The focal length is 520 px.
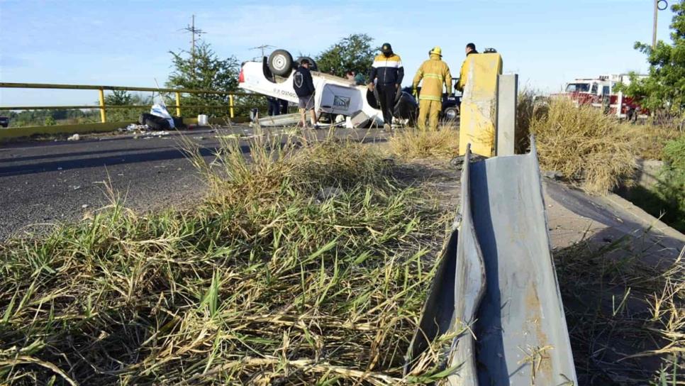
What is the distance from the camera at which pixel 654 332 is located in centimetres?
249

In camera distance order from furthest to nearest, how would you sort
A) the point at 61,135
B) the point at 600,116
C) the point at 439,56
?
the point at 61,135, the point at 439,56, the point at 600,116

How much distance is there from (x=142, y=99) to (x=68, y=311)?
17.8m

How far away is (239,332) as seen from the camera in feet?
6.88

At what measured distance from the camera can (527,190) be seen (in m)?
2.29

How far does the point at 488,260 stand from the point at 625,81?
19.1 meters

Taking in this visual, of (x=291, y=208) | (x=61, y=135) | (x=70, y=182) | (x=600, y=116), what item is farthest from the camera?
(x=61, y=135)

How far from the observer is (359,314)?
225 cm

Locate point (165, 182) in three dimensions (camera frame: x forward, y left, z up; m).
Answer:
(5.19, 1.78, 0.10)

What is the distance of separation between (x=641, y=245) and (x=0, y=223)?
4.65 m

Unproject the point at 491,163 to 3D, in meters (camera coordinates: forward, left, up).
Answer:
(2.40, -0.69, 0.14)

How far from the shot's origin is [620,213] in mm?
6078

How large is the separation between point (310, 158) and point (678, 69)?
38.1 feet

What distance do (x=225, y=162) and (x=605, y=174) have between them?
5.36m

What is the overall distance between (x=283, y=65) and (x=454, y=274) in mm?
12352

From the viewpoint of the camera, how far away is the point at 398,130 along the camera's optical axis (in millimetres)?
8047

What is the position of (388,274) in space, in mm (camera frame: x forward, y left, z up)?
(2512, -226, -399)

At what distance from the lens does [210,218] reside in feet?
10.4

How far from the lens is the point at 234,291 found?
2.36 metres

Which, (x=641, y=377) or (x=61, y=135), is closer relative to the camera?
(x=641, y=377)

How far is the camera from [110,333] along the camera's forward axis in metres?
2.10

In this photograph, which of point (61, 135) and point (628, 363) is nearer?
point (628, 363)

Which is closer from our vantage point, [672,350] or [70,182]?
[672,350]
